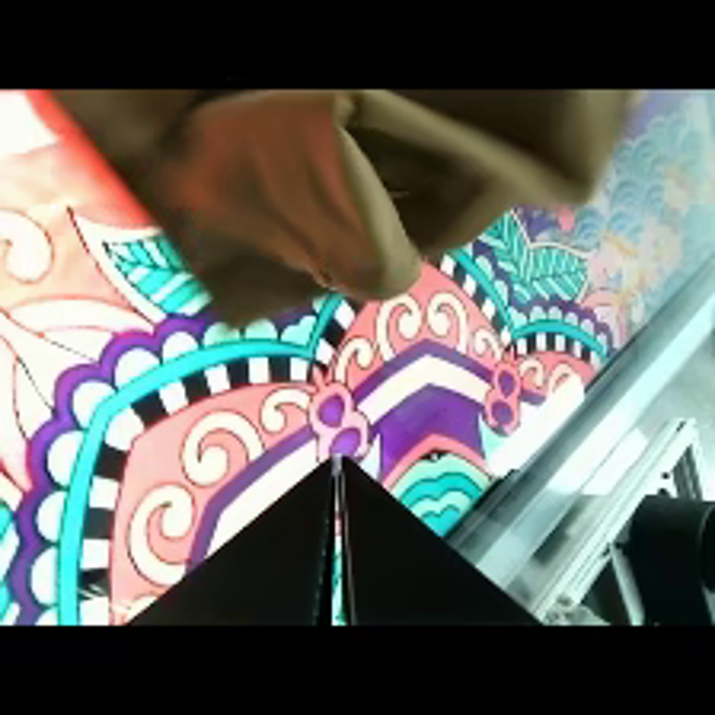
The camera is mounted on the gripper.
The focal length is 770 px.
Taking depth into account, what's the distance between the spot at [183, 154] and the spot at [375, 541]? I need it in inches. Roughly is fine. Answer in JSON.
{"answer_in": 14}
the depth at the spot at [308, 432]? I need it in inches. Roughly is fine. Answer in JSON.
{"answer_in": 22}
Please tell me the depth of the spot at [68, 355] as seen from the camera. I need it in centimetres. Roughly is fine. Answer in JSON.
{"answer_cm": 43}
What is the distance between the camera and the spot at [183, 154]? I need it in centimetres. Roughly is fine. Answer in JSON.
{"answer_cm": 45}
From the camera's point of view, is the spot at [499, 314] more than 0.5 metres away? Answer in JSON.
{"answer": true}
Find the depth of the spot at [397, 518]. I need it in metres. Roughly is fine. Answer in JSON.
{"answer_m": 0.13}
